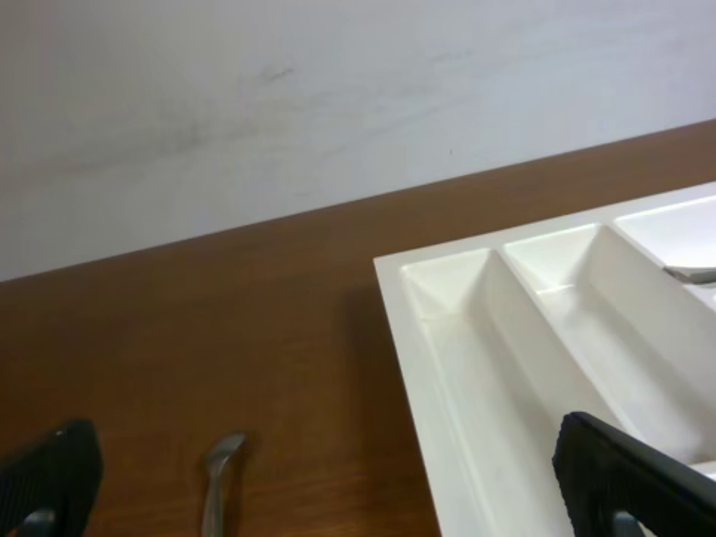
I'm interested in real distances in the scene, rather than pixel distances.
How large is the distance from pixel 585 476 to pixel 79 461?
0.299 ft

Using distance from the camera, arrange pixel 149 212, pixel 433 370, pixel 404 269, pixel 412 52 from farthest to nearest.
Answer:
1. pixel 149 212
2. pixel 412 52
3. pixel 404 269
4. pixel 433 370

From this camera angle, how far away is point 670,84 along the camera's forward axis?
579 mm

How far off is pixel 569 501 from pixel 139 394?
1.189 ft

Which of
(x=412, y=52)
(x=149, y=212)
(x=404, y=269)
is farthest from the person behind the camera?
(x=149, y=212)

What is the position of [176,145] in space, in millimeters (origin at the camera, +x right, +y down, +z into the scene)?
(-215, -146, 562)

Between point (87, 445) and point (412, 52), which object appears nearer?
point (87, 445)

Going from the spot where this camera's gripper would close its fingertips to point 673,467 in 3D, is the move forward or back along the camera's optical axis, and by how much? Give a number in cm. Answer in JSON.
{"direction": "back", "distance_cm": 2.4}

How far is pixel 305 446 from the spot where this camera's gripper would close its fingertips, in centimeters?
22.7

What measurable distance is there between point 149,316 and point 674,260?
466mm

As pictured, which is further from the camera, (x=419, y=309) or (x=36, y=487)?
(x=419, y=309)

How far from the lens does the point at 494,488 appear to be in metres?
0.262

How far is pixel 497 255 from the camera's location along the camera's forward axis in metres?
0.367

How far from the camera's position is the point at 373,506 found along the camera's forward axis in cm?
26.3

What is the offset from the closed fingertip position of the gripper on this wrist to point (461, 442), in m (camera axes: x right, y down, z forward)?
(0.067, 0.069, 0.194)

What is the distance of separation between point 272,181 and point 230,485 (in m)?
0.388

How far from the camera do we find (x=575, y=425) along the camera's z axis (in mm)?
91

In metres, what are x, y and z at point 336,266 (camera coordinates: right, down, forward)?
(-0.023, -0.002, 0.489)

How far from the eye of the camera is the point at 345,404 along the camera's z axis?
0.329 metres

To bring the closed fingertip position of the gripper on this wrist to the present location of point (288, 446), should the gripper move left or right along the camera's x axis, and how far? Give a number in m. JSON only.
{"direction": "left", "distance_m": 0.039}

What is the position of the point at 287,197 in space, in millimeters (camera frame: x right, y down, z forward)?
(-90, -89, 606)

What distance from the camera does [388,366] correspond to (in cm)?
35.3

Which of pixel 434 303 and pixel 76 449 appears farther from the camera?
pixel 434 303

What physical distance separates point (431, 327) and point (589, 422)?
11.67 inches

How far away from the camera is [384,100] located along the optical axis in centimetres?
56.5

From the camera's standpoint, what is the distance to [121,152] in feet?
1.834

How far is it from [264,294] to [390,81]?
11.21 inches
